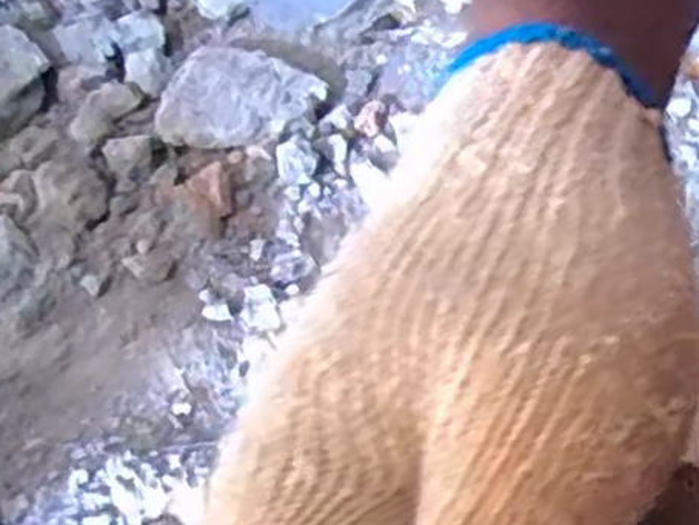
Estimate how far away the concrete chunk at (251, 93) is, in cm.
67.1
